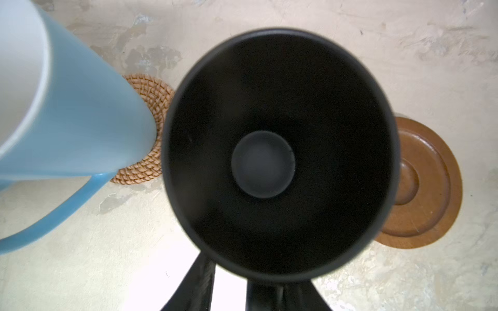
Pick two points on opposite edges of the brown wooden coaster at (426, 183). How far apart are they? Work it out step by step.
Physical size ≈ 10.1 cm
Edges: (414, 248), (433, 131)
Size in pixels = √((433 − 414)² + (248 − 131)²) = 119 px
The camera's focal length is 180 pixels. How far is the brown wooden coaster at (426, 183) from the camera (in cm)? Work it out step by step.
Depth = focal length × physical size / size in pixels = 180 × 10.1 / 119 = 15.3 cm
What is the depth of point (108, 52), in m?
0.193
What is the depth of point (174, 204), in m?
0.063
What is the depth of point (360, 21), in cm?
18.8
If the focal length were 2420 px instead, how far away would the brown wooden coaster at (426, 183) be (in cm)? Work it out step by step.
Depth = focal length × physical size / size in pixels = 2420 × 10.1 / 119 = 205.4 cm
